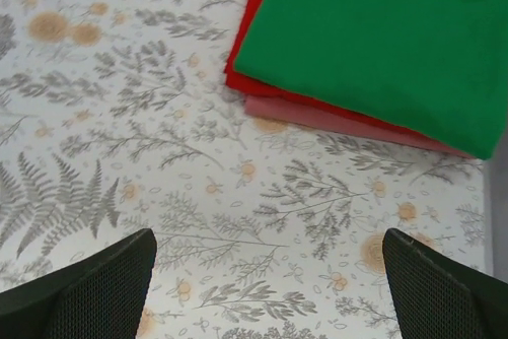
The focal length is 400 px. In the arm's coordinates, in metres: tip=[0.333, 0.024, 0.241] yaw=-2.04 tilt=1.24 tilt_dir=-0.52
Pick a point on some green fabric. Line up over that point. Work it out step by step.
Green fabric: pixel (358, 36)
Going straight down, the gripper lands at: (239, 298)
Offset right in the picture ~ 0.104 m
Offset up in the picture ~ 0.239 m
Picture right, in the arm's axes = (cos(yaw), sin(yaw)) = (cos(-2.04), sin(-2.04)) = (-0.452, -0.892)
Picture up, in the arm's axes = (-sin(yaw), cos(yaw)) = (0.892, -0.452)
Move = offset right * picture right + offset up * picture up = 0.104 * (-0.452, -0.892) + 0.239 * (0.892, -0.452) = (0.166, -0.201) m
Target = tip + move = (0.333, 0.024) + (0.166, -0.201) = (0.499, -0.177) m
Length of the move = sqrt(0.166**2 + (-0.201)**2) = 0.261 m
Lined up before the move (within 0.02 m)? 0.261 >= 0.02, so no
